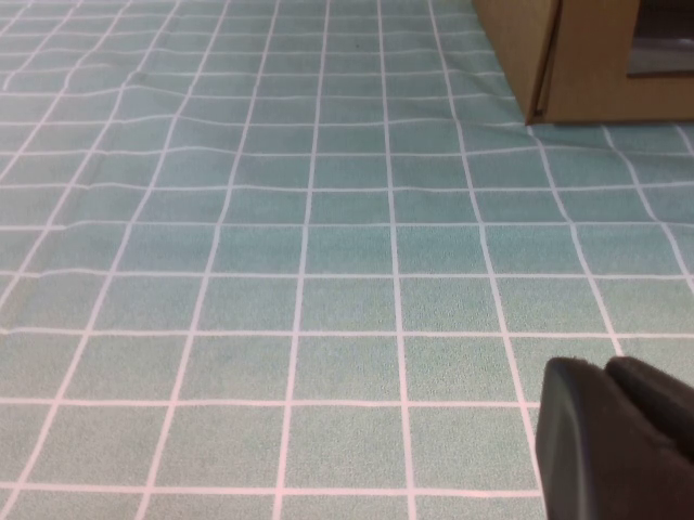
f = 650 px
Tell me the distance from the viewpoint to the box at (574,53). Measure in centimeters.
Approximately 38.9 centimeters
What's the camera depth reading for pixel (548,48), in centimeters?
Approximately 38.7 centimeters
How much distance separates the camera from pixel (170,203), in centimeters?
Approximately 37.2 centimeters
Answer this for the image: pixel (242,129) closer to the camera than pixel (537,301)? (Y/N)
N
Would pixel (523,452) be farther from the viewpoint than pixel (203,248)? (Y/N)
N
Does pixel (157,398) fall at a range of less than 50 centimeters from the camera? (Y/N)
Y
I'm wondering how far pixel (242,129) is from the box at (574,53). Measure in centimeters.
Approximately 21.0 centimeters
